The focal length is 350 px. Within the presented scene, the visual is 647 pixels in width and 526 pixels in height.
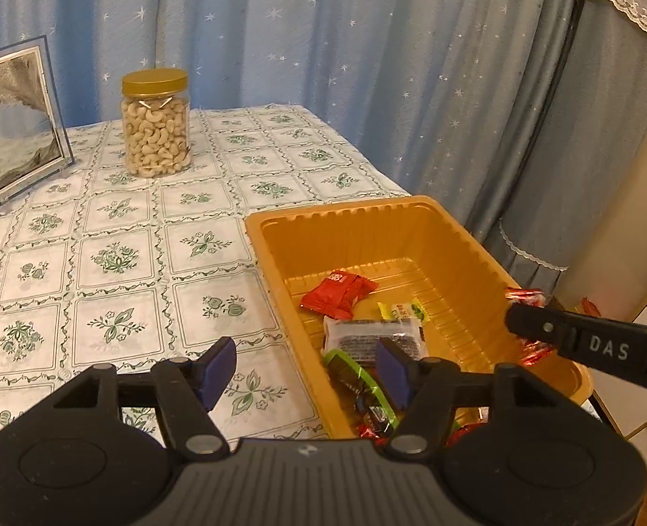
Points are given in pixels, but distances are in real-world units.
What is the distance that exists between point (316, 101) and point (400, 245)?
632 millimetres

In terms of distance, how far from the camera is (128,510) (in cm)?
3.8

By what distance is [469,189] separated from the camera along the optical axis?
1237 millimetres

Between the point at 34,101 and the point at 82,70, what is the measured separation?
0.276 meters

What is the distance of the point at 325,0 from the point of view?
660 millimetres

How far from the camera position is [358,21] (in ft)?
2.387

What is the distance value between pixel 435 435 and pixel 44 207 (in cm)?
49.3

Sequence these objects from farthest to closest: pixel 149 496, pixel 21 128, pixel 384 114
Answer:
pixel 384 114 > pixel 21 128 > pixel 149 496

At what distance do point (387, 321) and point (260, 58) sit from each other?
0.653 metres

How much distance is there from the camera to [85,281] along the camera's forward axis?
28.5 cm

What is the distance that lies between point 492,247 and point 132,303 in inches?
52.54

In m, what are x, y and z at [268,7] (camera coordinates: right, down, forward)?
(-0.109, -0.539, 0.590)

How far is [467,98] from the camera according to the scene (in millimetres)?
1033

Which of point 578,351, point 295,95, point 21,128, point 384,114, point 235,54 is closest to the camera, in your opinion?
point 578,351

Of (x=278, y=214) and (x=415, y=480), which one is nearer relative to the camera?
(x=415, y=480)

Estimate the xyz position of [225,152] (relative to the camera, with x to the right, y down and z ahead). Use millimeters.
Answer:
(-153, -173, 514)

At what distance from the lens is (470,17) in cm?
80.0

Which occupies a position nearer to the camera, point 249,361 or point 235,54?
point 249,361

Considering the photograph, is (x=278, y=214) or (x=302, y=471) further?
(x=278, y=214)

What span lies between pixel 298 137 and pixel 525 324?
0.507m

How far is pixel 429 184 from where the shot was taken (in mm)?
1271

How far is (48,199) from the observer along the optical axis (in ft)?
1.187

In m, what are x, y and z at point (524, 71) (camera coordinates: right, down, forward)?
(0.711, -0.662, 0.940)
